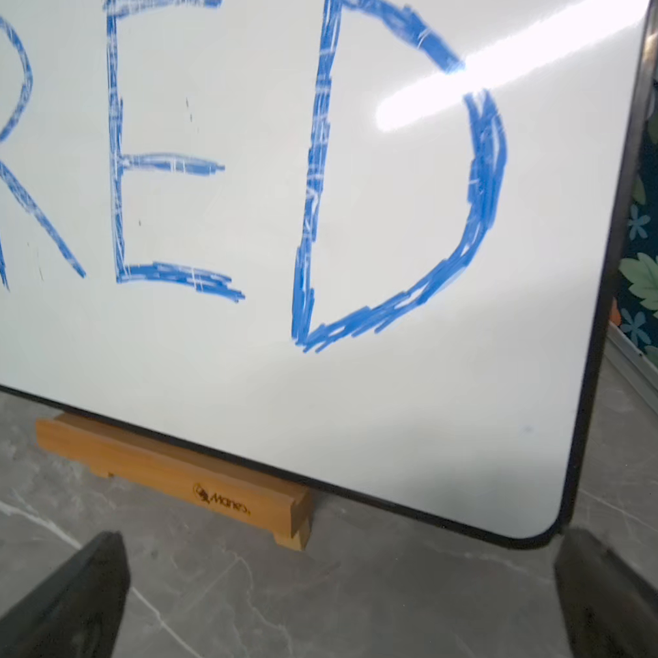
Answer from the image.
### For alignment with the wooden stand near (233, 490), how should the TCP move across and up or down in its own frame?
left by 0.054 meters; down by 0.103 meters

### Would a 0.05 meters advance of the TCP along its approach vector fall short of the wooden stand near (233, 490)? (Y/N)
Y

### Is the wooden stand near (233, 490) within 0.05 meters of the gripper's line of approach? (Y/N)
N

